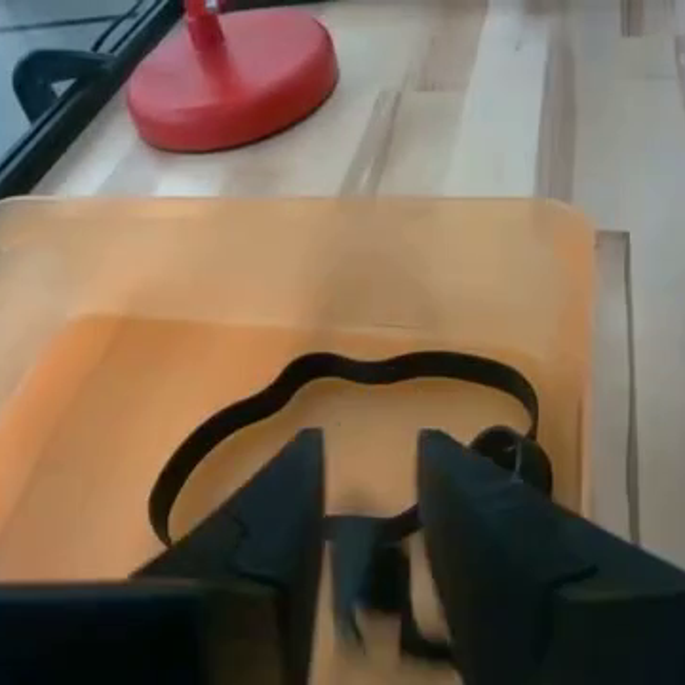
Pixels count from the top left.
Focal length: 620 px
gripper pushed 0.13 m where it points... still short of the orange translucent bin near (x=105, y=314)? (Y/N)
Y
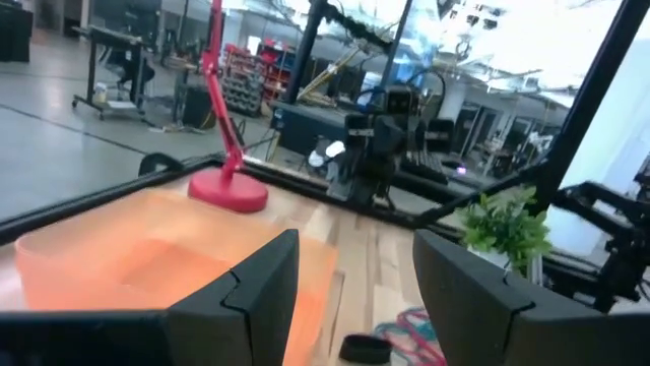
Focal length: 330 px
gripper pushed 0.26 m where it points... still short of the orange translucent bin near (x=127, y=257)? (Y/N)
N
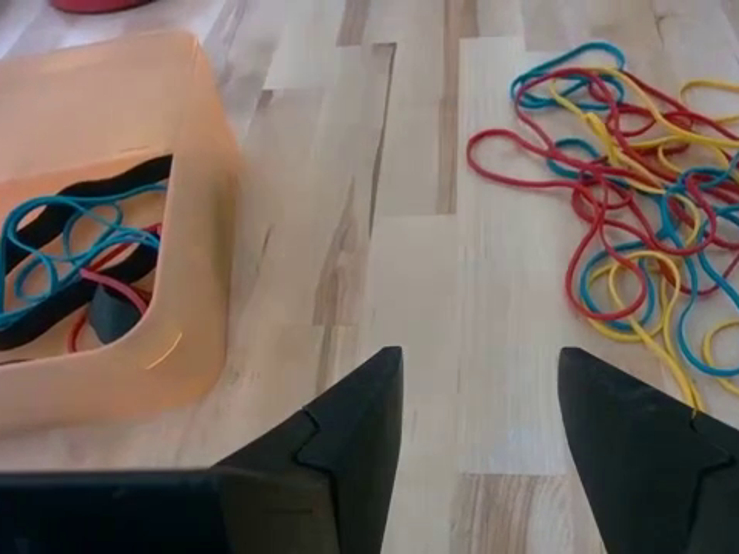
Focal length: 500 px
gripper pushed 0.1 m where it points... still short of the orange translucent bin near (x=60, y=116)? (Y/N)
Y
